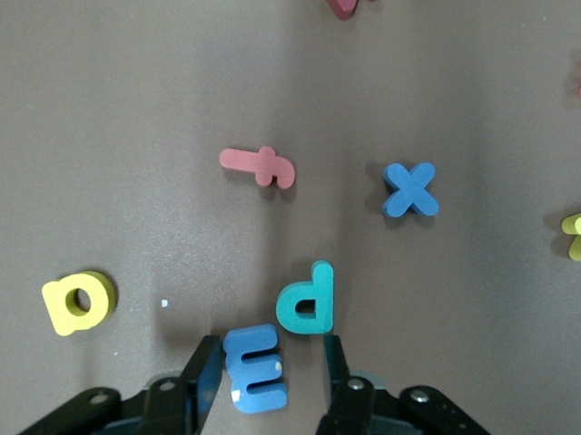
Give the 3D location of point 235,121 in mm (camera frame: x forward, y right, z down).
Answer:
(160, -26, -45)

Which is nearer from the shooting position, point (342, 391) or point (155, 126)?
point (342, 391)

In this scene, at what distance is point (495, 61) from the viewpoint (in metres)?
0.17

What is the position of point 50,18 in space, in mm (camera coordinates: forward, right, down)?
(153, -107, -89)

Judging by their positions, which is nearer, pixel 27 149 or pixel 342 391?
pixel 342 391

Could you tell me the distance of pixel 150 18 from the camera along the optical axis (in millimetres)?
157

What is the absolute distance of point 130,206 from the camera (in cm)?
15.6

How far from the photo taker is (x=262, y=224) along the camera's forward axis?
16.1 centimetres

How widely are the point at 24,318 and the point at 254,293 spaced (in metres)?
0.10

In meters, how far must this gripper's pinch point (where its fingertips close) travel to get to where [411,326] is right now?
0.07

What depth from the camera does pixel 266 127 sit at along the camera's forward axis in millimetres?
161

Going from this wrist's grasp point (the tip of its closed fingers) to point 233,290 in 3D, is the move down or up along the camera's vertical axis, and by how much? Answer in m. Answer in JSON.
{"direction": "up", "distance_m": 0.031}

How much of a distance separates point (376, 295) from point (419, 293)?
0.02 m

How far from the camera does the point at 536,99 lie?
0.17 m

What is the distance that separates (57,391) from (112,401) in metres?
0.07

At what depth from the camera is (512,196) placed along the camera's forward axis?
0.556 feet

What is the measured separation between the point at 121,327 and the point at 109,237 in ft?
0.13

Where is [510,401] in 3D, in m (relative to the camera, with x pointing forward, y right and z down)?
(0.170, 0.106, 0.088)

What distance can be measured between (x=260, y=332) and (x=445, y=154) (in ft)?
0.39

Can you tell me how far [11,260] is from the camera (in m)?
0.15

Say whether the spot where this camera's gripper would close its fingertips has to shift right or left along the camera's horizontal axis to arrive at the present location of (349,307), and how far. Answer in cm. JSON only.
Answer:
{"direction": "right", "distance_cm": 3.6}

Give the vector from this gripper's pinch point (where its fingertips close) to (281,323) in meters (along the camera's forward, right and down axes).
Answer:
(-0.009, 0.005, -0.017)

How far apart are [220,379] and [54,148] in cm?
12.7

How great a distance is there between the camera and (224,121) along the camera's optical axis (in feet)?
0.52

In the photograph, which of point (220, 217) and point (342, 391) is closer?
point (342, 391)
